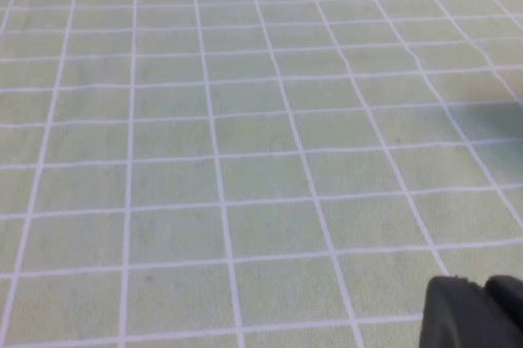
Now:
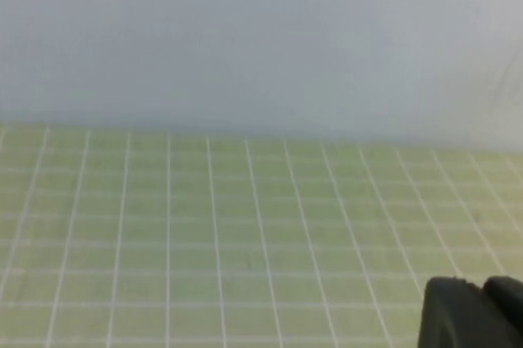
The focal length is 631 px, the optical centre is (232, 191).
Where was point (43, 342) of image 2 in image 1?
[54, 59]
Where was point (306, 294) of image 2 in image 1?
[362, 15]
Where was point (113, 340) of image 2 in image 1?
[137, 56]
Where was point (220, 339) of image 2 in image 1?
[264, 50]
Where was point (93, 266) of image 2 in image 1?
[108, 6]
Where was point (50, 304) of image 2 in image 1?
[61, 33]
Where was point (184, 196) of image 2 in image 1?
out of view
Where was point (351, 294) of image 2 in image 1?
[416, 13]
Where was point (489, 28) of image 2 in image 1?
out of view
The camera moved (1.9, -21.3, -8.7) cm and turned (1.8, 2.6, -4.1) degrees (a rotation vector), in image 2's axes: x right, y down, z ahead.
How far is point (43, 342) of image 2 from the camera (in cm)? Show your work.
In image 1: (54, 59)
Lens distortion: small
Without the rotation = (54, 59) rotated by (-1.8, -2.6, 4.1) degrees = (33, 64)
Parallax in y = 64 - 342 = -278 px
Pixels from centre = 64 - 191 = -127 px
Depth = (focal length * move down - pixels from centre * move ahead) / parallax = (631 * (-21.3) - (-127) * (-8.7)) / (-278) = (-13440.3 - 1104.9) / (-278) = -14545.2 / (-278) = 52.3 cm
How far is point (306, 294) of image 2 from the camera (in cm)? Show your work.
In image 1: (362, 15)
Lens distortion: small
Without the rotation = (362, 15) rotated by (-1.8, -2.6, 4.1) degrees = (343, 46)
Parallax in y = 46 - 294 = -248 px
Pixels from centre = 46 - 191 = -145 px
Depth = (focal length * move down - pixels from centre * move ahead) / parallax = (631 * (-21.3) - (-145) * (-8.7)) / (-248) = (-13440.3 - 1261.5) / (-248) = -14701.8 / (-248) = 59.3 cm
